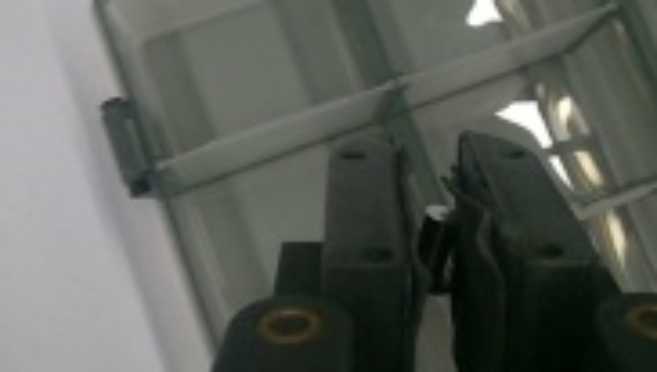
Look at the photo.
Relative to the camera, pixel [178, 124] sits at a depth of 9 inches.
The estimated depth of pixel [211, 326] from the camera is 9 inches.
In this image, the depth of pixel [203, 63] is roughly 9 inches.
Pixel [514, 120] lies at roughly 9 inches from the camera.
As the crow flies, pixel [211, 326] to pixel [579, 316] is 6 inches.
